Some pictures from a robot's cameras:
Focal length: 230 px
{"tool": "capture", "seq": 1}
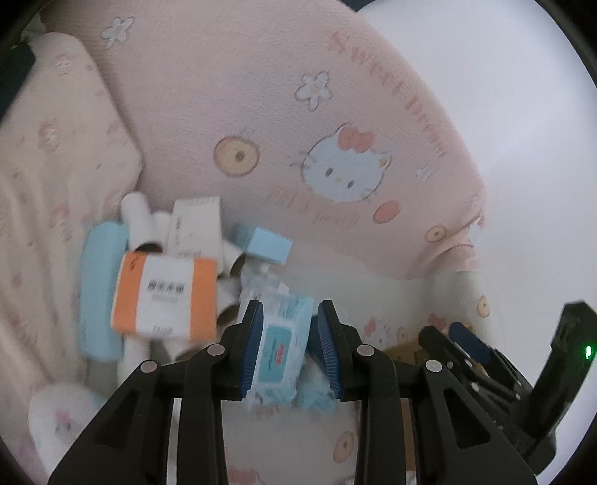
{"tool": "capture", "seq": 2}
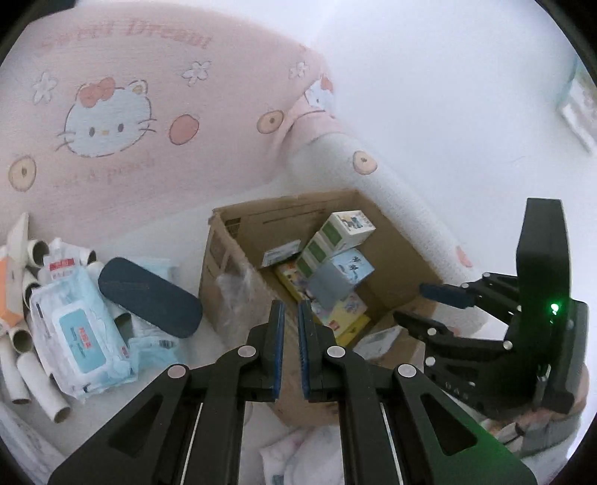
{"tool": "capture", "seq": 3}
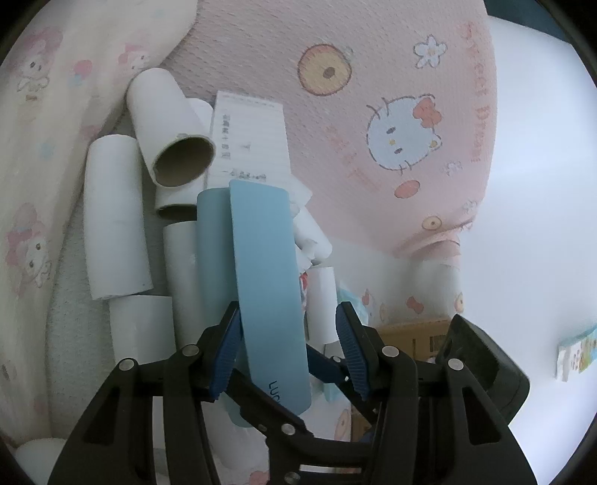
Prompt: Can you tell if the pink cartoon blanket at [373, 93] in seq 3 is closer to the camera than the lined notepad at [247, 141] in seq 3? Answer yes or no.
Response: no

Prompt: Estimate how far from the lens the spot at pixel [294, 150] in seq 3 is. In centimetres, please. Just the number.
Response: 29.6

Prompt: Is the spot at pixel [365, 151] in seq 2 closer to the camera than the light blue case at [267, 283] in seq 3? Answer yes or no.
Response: no

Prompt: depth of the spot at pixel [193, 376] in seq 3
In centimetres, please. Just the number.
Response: 6.5

